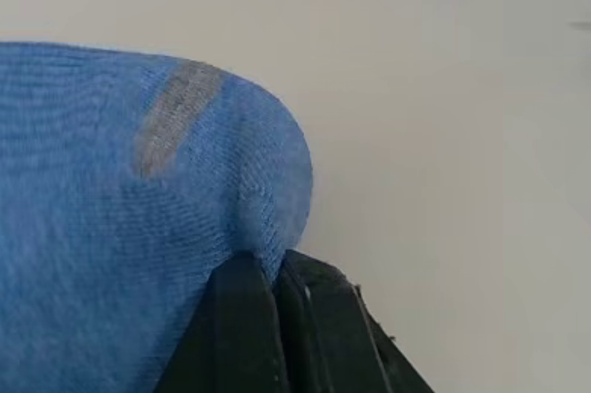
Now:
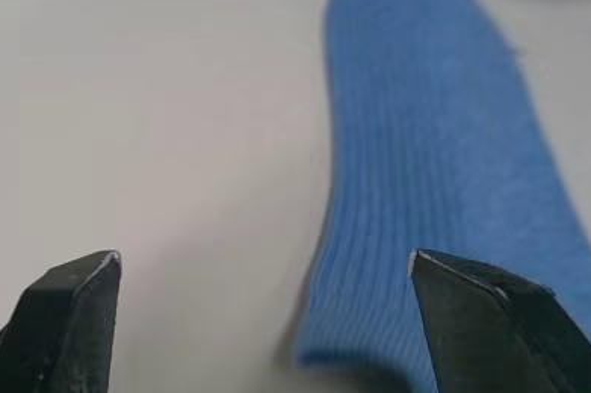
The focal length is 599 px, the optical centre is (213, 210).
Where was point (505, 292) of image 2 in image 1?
on the gripper
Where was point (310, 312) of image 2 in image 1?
out of view
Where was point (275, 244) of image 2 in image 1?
hidden
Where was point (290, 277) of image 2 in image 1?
hidden
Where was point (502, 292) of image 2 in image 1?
on the gripper
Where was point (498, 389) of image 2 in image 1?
on the gripper
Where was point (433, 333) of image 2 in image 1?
on the gripper
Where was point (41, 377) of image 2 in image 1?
on the gripper
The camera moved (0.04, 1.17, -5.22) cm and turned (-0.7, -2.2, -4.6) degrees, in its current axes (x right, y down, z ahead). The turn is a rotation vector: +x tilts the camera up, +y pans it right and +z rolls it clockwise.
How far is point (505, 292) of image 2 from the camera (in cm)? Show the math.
Match in image 1: it moves with the camera, so can't triangulate
Estimated depth ≈ 7.4 cm
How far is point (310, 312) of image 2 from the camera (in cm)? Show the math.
Match in image 1: out of view, so can't triangulate
Estimated depth ≈ 14.2 cm
